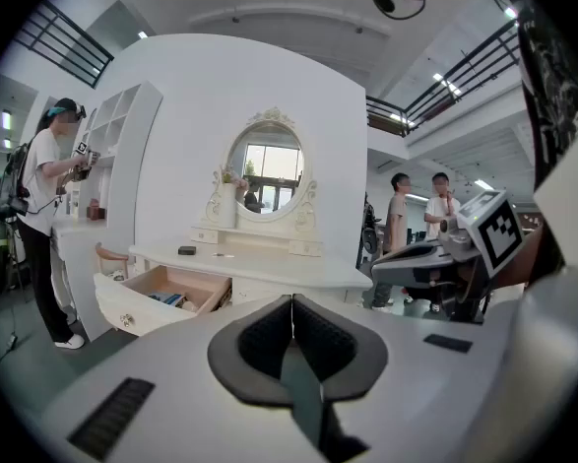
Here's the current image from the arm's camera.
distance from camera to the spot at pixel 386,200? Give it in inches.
The depth is 125.1 inches.

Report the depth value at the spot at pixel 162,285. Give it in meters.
Depth: 0.488 meters.

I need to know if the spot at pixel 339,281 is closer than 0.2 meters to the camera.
no

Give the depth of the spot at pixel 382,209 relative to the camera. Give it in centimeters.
It's about 319.4 centimeters away.

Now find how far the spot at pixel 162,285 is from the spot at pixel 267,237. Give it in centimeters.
Estimated: 56.0 centimeters.

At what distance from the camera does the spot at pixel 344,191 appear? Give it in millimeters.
874 millimeters or so.

